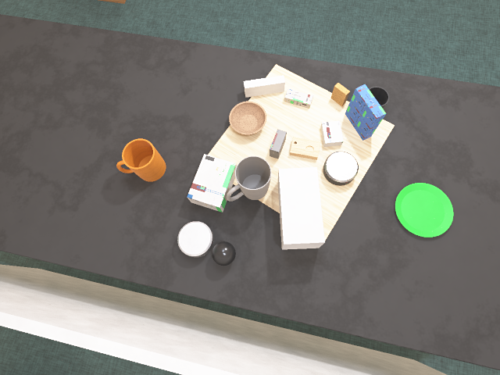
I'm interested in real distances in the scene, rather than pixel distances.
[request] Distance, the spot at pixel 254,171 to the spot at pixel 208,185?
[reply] 0.123 m
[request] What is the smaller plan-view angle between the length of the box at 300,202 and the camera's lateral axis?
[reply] 88°
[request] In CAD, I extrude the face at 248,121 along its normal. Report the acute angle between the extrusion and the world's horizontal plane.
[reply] 90°
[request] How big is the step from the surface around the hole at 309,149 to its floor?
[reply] 0.004 m
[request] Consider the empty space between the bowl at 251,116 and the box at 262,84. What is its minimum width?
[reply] 0.033 m
